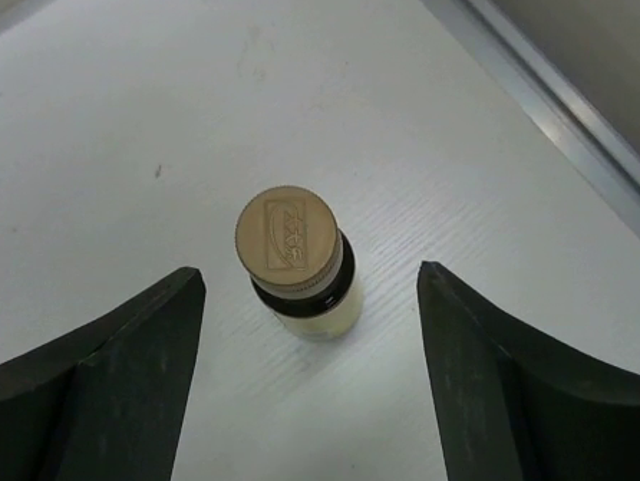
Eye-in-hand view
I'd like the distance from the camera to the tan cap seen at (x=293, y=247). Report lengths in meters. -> 0.149 m
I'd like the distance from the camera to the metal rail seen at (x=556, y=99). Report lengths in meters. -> 0.333 m
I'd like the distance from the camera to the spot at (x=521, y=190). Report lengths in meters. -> 0.305 m
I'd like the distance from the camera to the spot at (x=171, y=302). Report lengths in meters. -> 0.120 m
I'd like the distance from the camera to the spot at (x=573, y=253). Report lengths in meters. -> 0.296 m
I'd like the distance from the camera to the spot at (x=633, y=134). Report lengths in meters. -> 0.331 m
